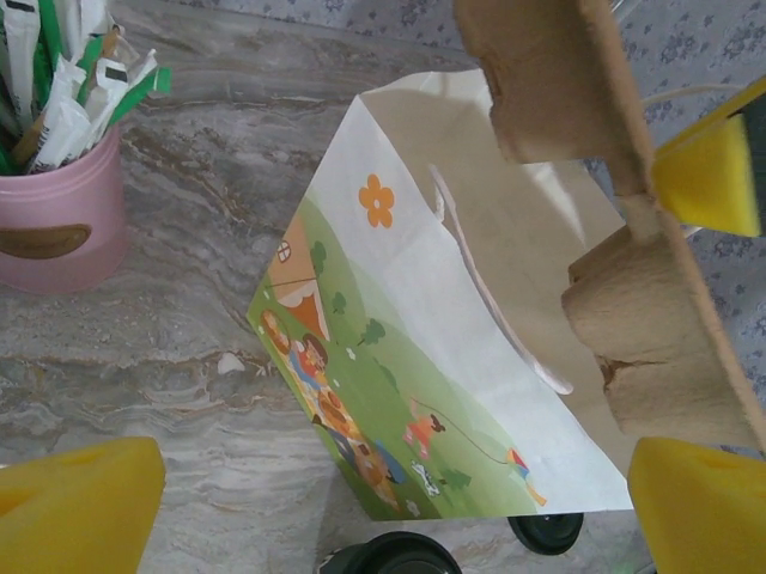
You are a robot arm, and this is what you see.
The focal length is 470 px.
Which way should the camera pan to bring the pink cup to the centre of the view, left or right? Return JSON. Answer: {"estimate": "left"}
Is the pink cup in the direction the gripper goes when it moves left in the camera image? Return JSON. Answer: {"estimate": "yes"}
